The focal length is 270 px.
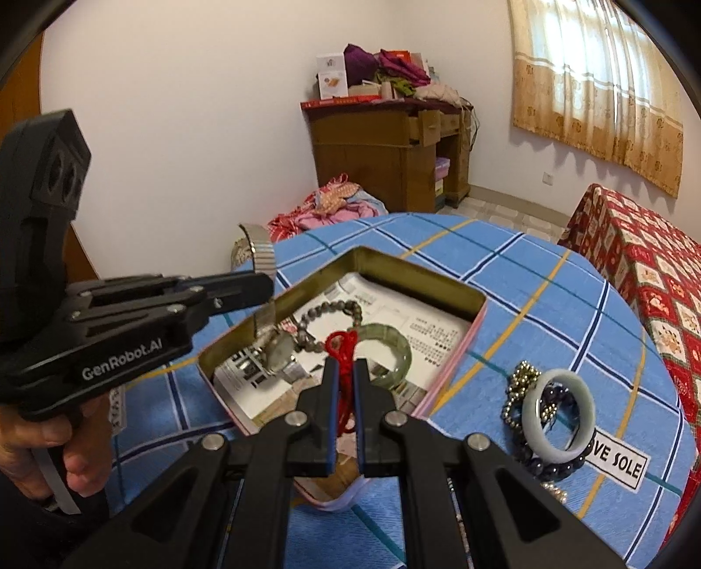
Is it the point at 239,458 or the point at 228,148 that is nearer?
the point at 239,458

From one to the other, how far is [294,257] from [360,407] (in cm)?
27.7

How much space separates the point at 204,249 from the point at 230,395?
1.060 m

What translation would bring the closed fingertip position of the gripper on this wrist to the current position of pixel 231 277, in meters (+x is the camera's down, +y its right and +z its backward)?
(-0.048, -0.059, -0.004)

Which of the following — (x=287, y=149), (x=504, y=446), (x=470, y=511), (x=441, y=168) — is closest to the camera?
(x=470, y=511)

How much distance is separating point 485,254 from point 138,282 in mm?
354

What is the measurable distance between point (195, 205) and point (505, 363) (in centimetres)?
114.8

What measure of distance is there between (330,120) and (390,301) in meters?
1.236

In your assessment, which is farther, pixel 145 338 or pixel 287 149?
pixel 287 149

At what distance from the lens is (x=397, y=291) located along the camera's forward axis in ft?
0.900

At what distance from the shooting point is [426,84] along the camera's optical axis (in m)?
1.124

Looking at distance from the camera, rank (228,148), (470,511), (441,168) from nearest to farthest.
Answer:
(470,511)
(228,148)
(441,168)

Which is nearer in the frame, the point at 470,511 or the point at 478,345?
the point at 470,511

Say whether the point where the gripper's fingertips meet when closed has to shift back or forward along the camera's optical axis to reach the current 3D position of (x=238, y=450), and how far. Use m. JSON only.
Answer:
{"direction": "back", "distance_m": 0.064}

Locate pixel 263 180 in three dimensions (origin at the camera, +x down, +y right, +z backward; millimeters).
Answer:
(-564, -375, -1161)

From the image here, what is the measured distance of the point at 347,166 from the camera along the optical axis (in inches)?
49.00

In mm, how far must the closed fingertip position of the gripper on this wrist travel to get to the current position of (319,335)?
116

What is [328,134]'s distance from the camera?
3.872 ft

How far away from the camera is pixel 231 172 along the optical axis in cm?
101.0

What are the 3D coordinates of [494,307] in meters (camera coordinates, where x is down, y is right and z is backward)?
(0.009, 0.155, -0.242)

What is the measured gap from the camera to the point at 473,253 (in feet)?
1.018

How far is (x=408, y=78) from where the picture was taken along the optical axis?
1.079m

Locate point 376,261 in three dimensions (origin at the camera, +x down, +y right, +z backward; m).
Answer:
(-0.039, 0.035, -0.272)

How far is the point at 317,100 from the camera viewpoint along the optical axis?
1140 millimetres

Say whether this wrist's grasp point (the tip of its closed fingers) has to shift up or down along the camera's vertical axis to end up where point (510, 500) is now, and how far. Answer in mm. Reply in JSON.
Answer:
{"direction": "down", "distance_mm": 17}

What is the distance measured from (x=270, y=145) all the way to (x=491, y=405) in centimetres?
131.2

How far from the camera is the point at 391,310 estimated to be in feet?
0.848
